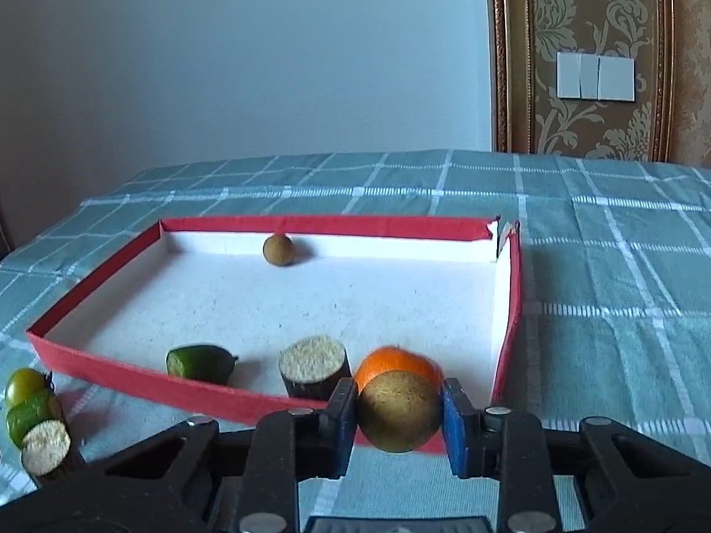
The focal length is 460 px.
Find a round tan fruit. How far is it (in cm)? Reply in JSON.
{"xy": [401, 409], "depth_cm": 12.1}
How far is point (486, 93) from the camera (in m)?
0.830
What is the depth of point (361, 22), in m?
0.757
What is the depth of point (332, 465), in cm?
9.5
